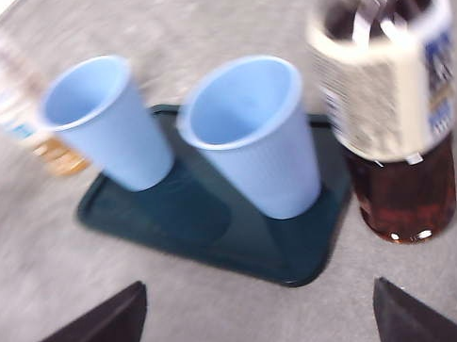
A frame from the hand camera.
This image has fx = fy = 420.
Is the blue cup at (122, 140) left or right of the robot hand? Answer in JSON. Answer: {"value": "left"}
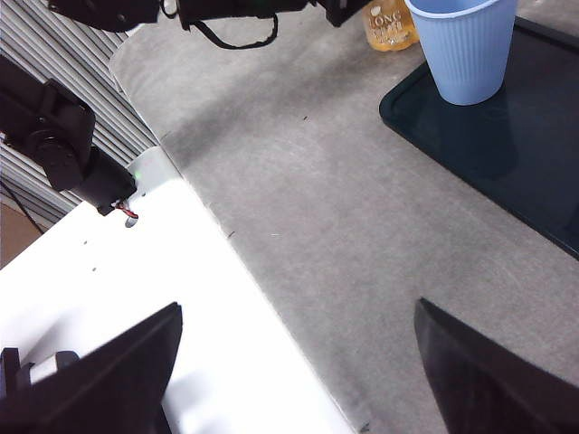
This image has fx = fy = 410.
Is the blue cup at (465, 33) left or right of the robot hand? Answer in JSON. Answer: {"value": "right"}
